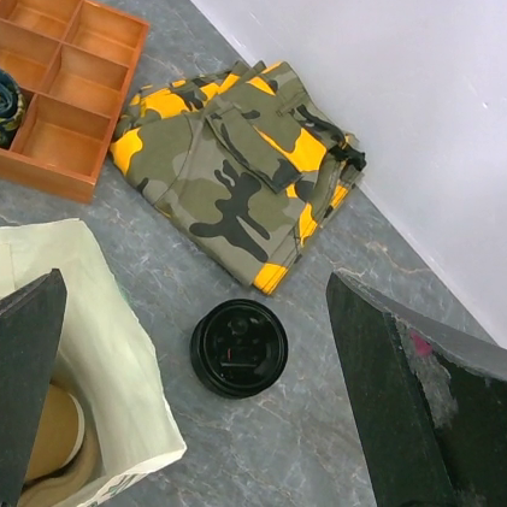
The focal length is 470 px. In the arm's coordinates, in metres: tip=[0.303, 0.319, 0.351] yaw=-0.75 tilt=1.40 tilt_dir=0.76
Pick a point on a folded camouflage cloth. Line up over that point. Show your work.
Folded camouflage cloth: pixel (235, 170)
Spot straight below the gripper: (141, 343)
Gap right in the image ≈ 0.150 m
Gap up in the image ≈ 0.275 m
Image right, in the arm's axes = (cos(yaw), sin(yaw)) = (cos(-0.75), sin(-0.75)) = (0.732, -0.682)
Image up, in the arm's axes = (-sin(yaw), cos(yaw)) = (0.682, 0.732)
Move = gap right × image right + gap up × image up = 0.150 × (0.732, -0.682) + 0.275 × (0.682, 0.732) = (0.297, 0.099) m
Target = tip + move = (0.303, 0.319) + (0.297, 0.099) = (0.600, 0.418) m
Length of the move = √(0.297² + 0.099²) = 0.313 m
Lined up already (within 0.02 m)? 0.313 ≥ 0.02, so no
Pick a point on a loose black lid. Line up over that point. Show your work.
Loose black lid: pixel (239, 347)
Spot straight below the gripper: (141, 343)
Gap right in the image ≈ 0.149 m
Gap up in the image ≈ 0.066 m
Image right, in the arm's axes = (cos(yaw), sin(yaw)) = (cos(-0.75), sin(-0.75)) = (0.732, -0.682)
Image up, in the arm's axes = (-sin(yaw), cos(yaw)) = (0.682, 0.732)
Move = gap right × image right + gap up × image up = 0.149 × (0.732, -0.682) + 0.066 × (0.682, 0.732) = (0.154, -0.053) m
Target = tip + move = (0.303, 0.319) + (0.154, -0.053) = (0.457, 0.266) m
Length of the move = √(0.154² + (-0.053)²) = 0.163 m
Lined up already (within 0.02 m)? 0.163 ≥ 0.02, so no
